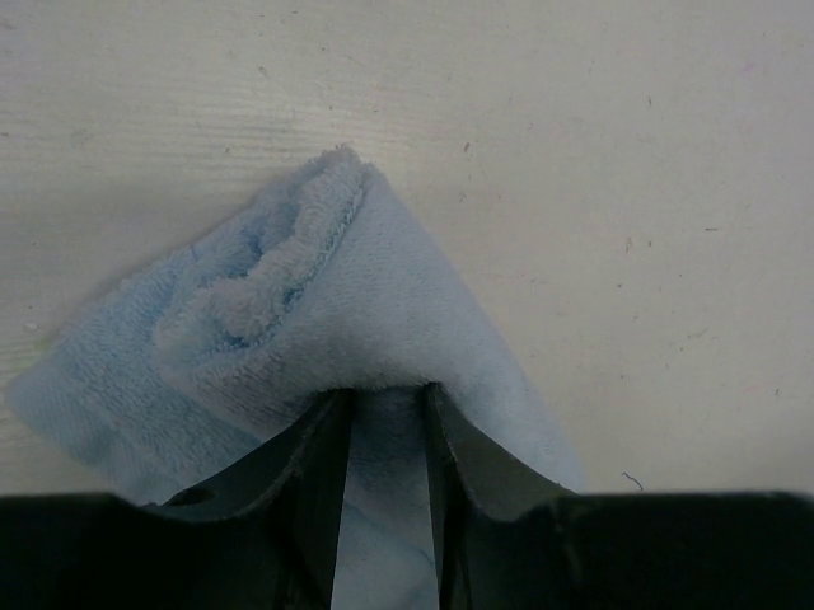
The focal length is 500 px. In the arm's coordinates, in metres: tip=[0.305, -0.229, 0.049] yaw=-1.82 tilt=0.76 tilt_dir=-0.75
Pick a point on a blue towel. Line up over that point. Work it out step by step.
Blue towel: at (323, 289)
Going straight down, the gripper lands at: (387, 390)
Offset right in the image ≈ -0.018 m
Offset up in the image ≈ 0.031 m
Image right, in the arm's axes = (cos(yaw), sin(yaw)) = (cos(-1.82), sin(-1.82)) = (-0.247, -0.969)
Image up, in the arm's axes = (-sin(yaw), cos(yaw)) = (0.969, -0.247)
Move = offset right * image right + offset up * image up = -0.018 * (-0.247, -0.969) + 0.031 * (0.969, -0.247) = (0.034, 0.010) m
Target = tip + move = (0.305, -0.229) + (0.034, 0.010) = (0.339, -0.219) m
Distance to move = sqrt(0.034^2 + 0.010^2) = 0.035 m
Lined up to begin with (within 0.02 m)? 0.035 >= 0.02, so no
